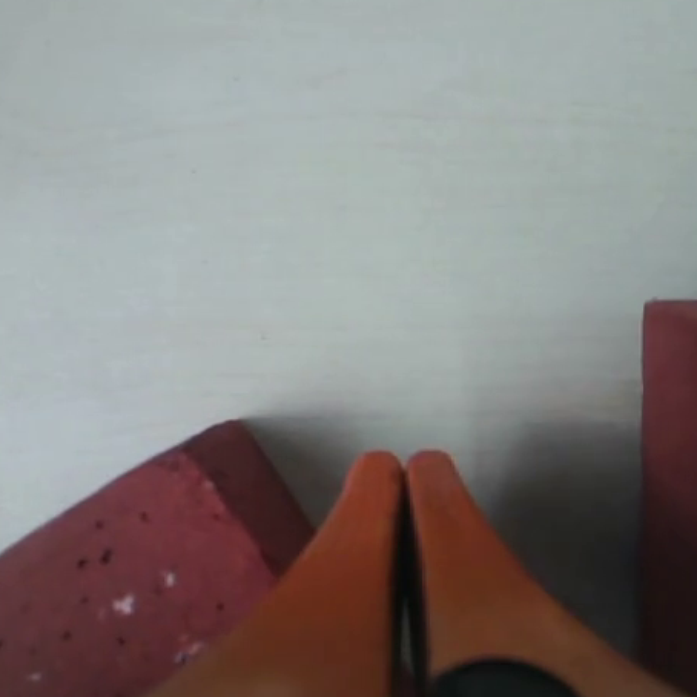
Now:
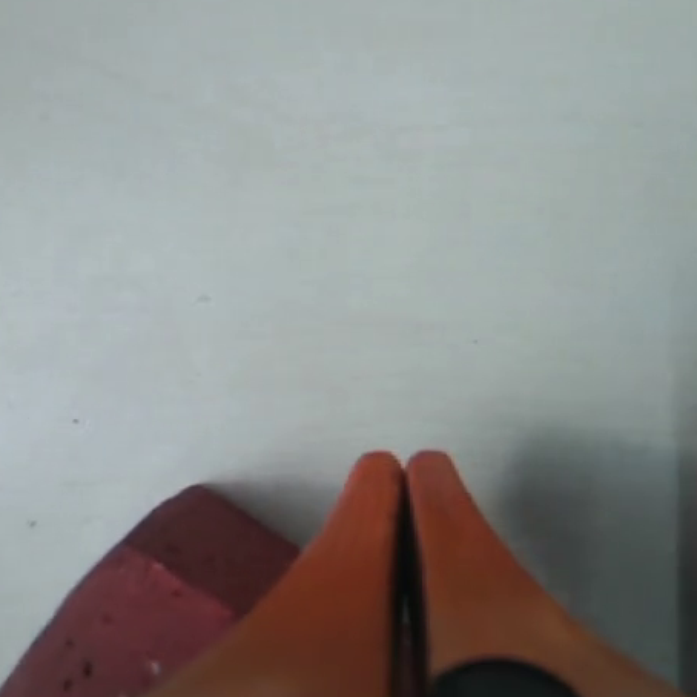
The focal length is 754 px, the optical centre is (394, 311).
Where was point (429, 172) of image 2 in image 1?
[203, 175]
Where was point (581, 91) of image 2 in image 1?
[354, 85]
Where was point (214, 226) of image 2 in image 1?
out of view
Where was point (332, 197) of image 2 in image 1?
[102, 206]
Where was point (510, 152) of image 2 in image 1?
[286, 150]
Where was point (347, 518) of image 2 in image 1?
on the gripper
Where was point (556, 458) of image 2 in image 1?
[347, 457]
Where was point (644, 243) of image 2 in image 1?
[425, 234]
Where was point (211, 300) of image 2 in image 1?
out of view
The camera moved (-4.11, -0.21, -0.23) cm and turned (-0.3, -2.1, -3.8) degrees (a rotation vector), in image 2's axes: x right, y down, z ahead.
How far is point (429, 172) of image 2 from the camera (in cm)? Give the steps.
In image 1: (203, 175)
Lens distortion: small
Without the rotation = (203, 175) rotated by (0.3, 2.1, 3.8) degrees = (241, 161)
Disparity in x = 241 - 429 = -188 px
Pixels from centre = 241 - 394 = -153 px
Depth = (focal length * move right - pixels from centre * move ahead) / disparity = (754 * (-4.11) - (-153) * (-0.23)) / (-188) = (-3098.94 - 35.19) / (-188) = -3134.13 / (-188) = 16.7 cm
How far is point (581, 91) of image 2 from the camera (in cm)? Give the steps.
In image 1: (354, 85)
Lens distortion: small
Without the rotation = (354, 85) rotated by (0.3, 2.1, 3.8) degrees = (397, 80)
Disparity in x = 397 - 581 = -184 px
Pixels from centre = 397 - 394 = 3 px
Depth = (focal length * move right - pixels from centre * move ahead) / disparity = (754 * (-4.11) - 3 * (-0.23)) / (-184) = (-3098.94 - (-0.69)) / (-184) = -3098.25 / (-184) = 16.8 cm
